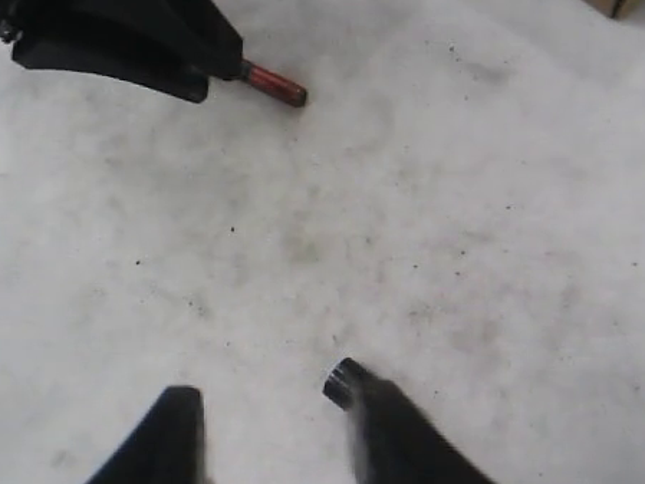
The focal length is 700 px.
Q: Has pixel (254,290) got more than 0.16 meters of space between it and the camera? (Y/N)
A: Y
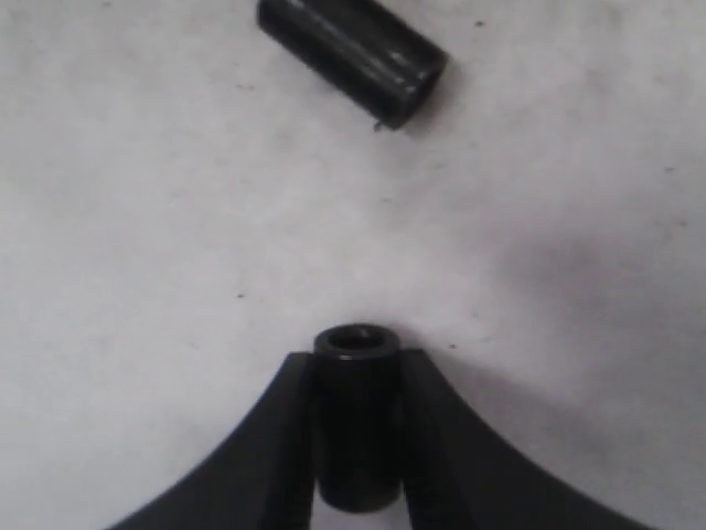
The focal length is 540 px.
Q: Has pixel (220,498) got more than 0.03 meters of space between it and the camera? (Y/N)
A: Y
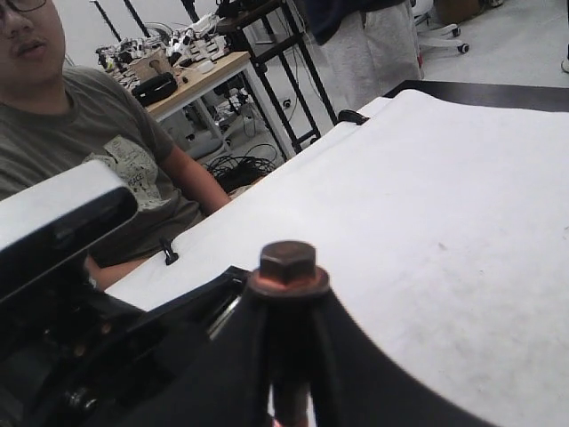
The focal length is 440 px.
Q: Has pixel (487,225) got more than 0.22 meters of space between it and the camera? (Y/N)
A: Y
